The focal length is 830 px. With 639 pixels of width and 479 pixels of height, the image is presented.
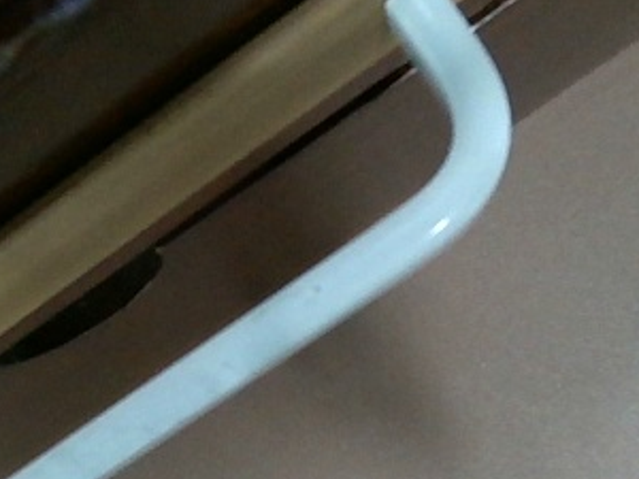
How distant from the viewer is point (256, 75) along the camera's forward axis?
11.0 centimetres

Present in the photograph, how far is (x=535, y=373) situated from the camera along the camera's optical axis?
25.2 cm

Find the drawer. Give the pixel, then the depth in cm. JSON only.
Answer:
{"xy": [96, 218], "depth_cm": 11.8}

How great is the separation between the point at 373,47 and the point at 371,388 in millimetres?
159

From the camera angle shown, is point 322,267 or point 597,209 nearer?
point 322,267

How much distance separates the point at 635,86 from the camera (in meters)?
0.257

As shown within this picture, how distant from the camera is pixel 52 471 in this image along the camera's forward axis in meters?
0.109

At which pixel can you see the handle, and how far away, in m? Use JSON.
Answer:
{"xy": [305, 331], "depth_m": 0.104}

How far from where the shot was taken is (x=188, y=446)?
0.268m

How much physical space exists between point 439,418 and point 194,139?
166 mm

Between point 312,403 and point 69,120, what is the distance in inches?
6.97

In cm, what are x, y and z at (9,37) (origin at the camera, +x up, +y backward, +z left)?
(2.0, -8.2, 3.1)

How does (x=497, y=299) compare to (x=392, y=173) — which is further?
(x=497, y=299)

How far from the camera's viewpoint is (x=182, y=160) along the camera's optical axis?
4.63 inches

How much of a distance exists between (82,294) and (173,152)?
71mm

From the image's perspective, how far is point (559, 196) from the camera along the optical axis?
0.257 metres

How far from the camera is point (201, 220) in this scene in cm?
17.0

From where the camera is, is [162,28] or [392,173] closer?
[162,28]

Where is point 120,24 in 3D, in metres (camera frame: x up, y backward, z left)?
(0.023, -0.090, 0.022)
